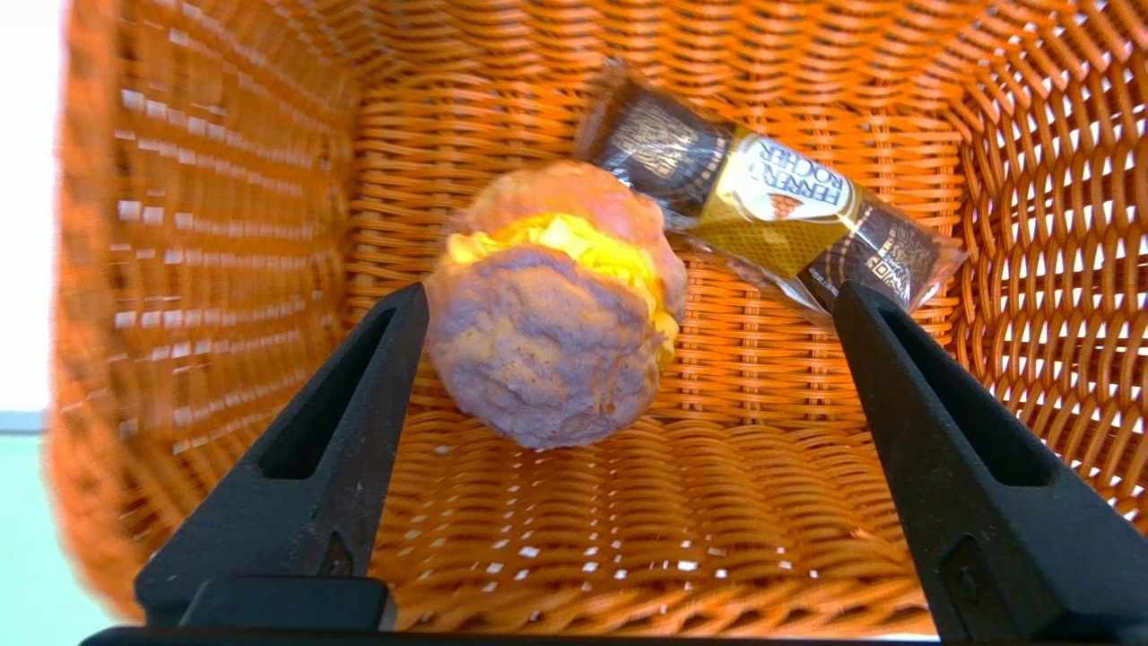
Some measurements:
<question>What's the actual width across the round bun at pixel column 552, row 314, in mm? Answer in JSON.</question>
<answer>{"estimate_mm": 72}</answer>
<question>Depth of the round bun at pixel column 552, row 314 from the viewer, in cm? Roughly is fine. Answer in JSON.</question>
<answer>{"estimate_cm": 15}</answer>
